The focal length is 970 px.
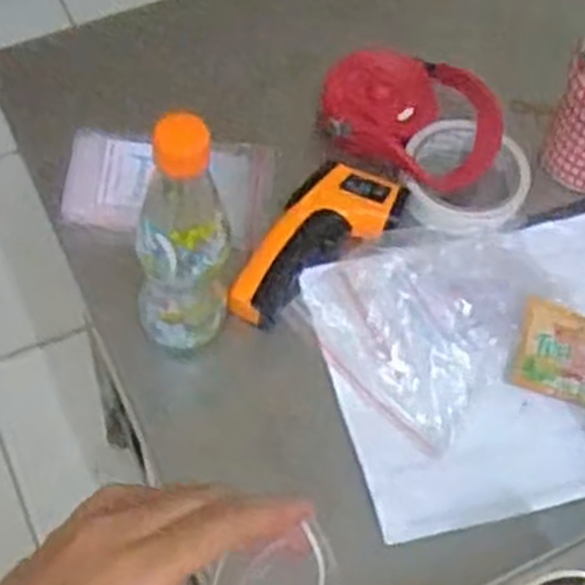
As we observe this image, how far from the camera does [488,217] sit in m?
0.747

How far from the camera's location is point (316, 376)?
681 millimetres

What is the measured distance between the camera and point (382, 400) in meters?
0.671

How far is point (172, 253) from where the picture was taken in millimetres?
571

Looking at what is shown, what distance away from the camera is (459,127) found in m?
0.779

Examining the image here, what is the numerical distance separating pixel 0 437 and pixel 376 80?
3.416 ft

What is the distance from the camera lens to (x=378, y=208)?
722mm

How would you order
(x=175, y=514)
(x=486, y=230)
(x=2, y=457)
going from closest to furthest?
(x=175, y=514) → (x=486, y=230) → (x=2, y=457)

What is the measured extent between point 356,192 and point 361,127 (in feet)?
0.231

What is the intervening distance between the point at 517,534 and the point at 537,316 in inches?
6.17

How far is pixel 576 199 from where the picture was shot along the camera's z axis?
0.765 meters

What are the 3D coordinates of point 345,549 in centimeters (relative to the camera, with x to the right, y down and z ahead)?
(3.4, 16.6, 62.3)

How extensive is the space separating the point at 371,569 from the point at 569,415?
175 mm

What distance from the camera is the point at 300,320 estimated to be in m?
0.694

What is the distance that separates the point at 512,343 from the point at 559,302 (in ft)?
0.168

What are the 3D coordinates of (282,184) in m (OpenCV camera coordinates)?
(-0.008, -0.084, 0.761)

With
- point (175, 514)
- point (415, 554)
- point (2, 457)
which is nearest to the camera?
point (175, 514)

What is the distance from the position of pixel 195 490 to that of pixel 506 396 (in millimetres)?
360

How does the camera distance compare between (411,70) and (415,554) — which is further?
(411,70)

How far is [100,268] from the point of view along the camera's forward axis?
28.32 inches

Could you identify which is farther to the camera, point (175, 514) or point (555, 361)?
point (555, 361)

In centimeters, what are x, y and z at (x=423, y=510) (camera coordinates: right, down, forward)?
(8.5, 14.2, 63.5)
